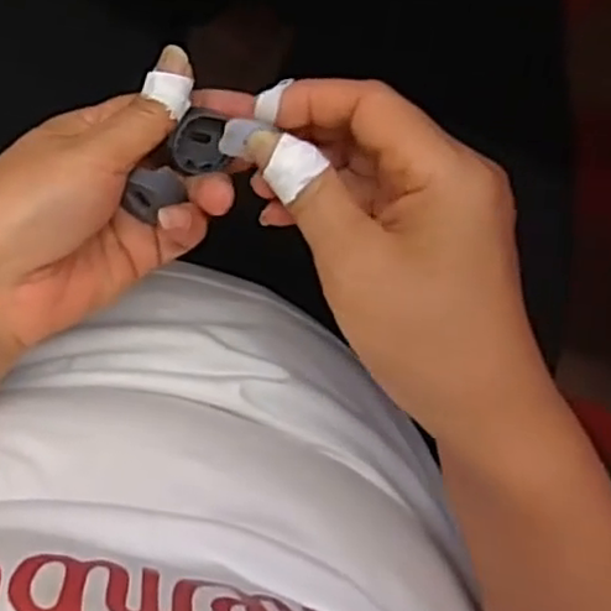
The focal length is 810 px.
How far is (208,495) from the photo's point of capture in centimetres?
30.6

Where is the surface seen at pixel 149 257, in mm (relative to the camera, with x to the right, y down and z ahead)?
(-63, -19, 322)

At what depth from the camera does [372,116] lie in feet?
0.89

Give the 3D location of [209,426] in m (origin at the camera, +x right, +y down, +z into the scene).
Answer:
(-0.039, 0.046, 0.327)

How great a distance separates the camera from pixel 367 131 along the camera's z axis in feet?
0.90

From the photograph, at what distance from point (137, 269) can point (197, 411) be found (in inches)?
2.38

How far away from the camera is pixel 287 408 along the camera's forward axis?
0.35m

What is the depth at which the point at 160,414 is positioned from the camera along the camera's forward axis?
12.76 inches

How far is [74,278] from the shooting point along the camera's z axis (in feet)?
0.95

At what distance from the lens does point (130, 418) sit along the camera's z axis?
0.32m

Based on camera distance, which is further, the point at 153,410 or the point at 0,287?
the point at 153,410

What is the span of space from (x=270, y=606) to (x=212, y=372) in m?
0.10

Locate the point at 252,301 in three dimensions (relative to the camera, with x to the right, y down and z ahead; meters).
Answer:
(-0.027, -0.003, 0.401)

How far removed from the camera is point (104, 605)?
0.23m

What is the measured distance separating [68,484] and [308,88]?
0.17 m

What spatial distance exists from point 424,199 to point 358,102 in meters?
0.04

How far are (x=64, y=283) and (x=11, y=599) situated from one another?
4.25 inches

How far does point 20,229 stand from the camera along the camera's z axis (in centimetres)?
26.8

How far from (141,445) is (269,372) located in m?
0.07
